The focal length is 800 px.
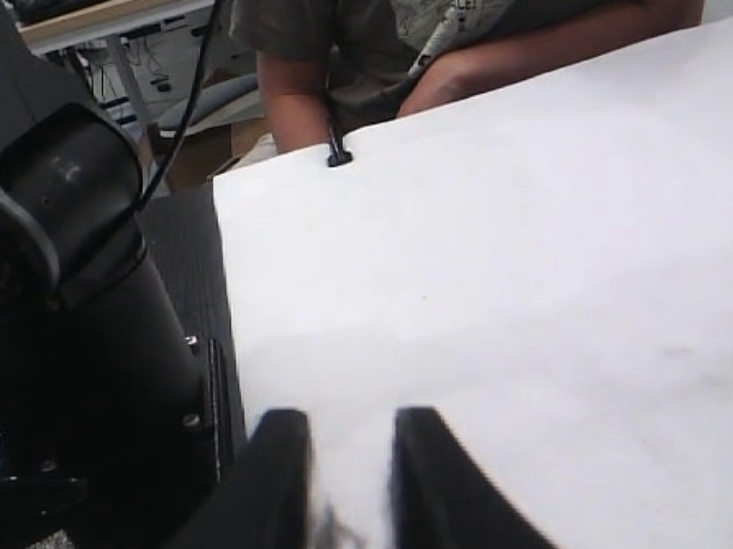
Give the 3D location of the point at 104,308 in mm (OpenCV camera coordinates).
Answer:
(-119, 16, 362)

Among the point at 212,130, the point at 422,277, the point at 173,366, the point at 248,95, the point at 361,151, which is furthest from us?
the point at 212,130

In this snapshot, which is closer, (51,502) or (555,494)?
(555,494)

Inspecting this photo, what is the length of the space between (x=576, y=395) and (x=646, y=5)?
1.657 feet

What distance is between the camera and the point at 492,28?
0.75m

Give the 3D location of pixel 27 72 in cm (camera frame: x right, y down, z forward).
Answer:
(-13.8, -8.2, 32.2)

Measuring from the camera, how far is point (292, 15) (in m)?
0.79

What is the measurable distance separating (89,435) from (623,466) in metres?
0.24

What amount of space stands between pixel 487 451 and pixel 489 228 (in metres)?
0.20

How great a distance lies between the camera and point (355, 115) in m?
0.83

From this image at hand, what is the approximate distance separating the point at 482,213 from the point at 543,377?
17.4cm

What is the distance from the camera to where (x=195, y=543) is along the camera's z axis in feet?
0.27

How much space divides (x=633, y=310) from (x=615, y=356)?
0.124 ft

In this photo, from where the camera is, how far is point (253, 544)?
0.263 feet

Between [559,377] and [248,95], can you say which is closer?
[559,377]

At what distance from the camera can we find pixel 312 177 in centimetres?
65.9

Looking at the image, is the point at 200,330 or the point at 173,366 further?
the point at 200,330

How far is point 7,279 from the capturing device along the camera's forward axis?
326 mm

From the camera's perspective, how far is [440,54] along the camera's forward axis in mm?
770

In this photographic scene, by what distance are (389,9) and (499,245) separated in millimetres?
352

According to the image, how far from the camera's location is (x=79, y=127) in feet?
1.15

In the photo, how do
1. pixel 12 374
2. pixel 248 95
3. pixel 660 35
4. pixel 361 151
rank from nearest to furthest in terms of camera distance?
pixel 12 374, pixel 361 151, pixel 660 35, pixel 248 95

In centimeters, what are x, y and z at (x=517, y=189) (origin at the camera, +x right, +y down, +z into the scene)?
(10.4, -5.9, 55.7)
